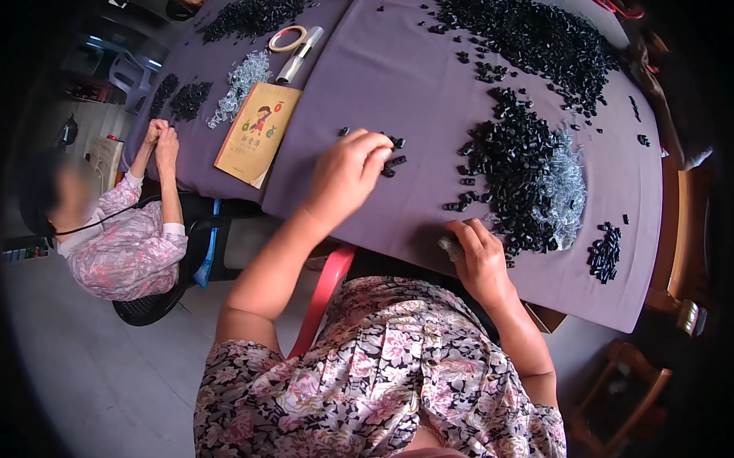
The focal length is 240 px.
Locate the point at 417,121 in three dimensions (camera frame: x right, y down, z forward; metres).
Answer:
(0.080, -0.170, 0.342)

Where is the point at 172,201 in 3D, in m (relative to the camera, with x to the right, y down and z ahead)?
(-0.485, -0.077, 0.443)

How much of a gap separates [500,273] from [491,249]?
0.138ft

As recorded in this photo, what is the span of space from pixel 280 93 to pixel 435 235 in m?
0.400

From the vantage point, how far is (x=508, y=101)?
30.7 centimetres

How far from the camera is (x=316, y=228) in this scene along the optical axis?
0.271 metres

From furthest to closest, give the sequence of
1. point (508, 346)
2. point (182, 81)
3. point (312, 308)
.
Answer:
point (182, 81)
point (312, 308)
point (508, 346)

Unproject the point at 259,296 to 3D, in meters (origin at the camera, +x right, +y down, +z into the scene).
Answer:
(-0.140, 0.087, 0.278)

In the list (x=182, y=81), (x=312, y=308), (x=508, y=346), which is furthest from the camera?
(x=182, y=81)

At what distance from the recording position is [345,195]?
259 mm

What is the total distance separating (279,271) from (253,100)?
380 mm

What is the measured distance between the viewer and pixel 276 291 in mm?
294

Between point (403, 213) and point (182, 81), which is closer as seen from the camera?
point (403, 213)

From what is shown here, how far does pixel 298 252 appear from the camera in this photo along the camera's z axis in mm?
287

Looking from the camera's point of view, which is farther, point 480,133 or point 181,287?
point 181,287

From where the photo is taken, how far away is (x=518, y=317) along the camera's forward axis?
11.08 inches

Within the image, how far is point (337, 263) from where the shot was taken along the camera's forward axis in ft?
1.378

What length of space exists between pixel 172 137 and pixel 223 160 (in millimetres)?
232

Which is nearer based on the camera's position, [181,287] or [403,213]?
[403,213]

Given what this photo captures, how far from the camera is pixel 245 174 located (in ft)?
1.358

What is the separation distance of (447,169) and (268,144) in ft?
1.069

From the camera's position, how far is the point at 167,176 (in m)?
0.438

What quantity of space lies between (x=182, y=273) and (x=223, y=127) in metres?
0.407
